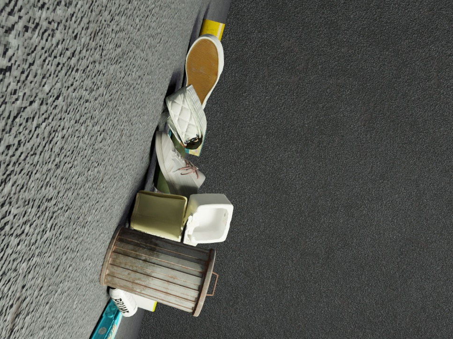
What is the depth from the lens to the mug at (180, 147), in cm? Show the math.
Edge pixels: (168, 134), (202, 147)
Physical size across the line of sight ≈ 11.0 cm
Size in the image = √((202 - 168)² + (147 - 134)²) = 36 px
Focal length ≈ 430 px
Distance from the camera = focal length · physical size / size in the image = 430 · 11.0 / 36 = 131.4 cm
